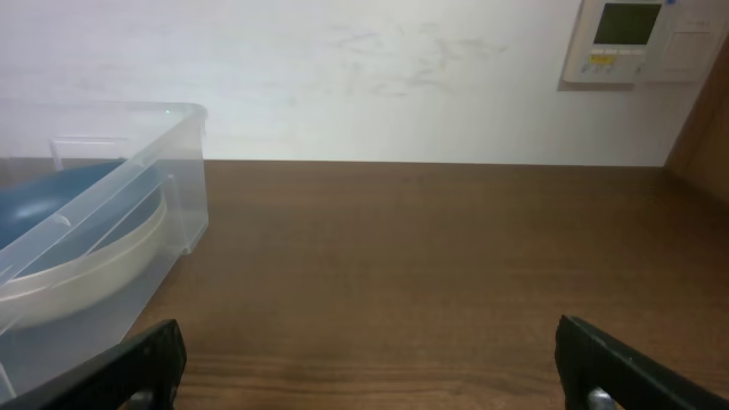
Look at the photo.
fingertip distance (the white bowl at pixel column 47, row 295) (centimeters) = 20.5
the container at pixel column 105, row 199 depth along approach from the jaw tips (centimeters) = 14.2
the container lateral offset from jaws (centimeters; positive means left) = 16.5
